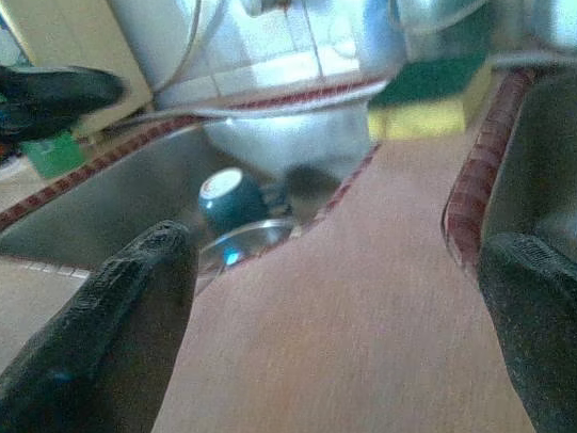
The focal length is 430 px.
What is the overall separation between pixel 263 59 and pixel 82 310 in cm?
57.6

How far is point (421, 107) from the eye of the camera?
0.282 metres

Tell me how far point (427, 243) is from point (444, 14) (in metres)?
0.259

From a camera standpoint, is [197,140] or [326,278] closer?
[326,278]

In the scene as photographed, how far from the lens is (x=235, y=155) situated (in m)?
0.589

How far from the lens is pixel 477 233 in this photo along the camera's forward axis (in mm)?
178

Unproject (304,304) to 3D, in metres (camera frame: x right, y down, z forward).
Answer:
(0.006, 0.036, 0.174)

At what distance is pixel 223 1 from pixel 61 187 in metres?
0.317

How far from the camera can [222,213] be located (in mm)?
497

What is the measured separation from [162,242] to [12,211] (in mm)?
478

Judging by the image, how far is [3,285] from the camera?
29.3 cm

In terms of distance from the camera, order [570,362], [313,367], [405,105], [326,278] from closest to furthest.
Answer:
[570,362], [313,367], [326,278], [405,105]

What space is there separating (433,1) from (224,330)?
32.4 centimetres

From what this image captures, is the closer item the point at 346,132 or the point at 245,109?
the point at 346,132

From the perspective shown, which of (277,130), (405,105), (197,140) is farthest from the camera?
(197,140)

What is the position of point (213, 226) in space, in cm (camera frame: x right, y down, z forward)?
(-8.8, 1.2, 51.1)

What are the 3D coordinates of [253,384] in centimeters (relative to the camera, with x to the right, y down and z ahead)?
(-1.2, 5.8, 14.7)

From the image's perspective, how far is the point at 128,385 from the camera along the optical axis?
6.6 centimetres

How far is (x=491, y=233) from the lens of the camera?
19.0cm

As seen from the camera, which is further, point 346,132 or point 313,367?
point 346,132

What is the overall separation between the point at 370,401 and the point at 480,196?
0.395ft

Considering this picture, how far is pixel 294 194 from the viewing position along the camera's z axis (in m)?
0.569

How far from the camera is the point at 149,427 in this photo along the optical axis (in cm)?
7.5
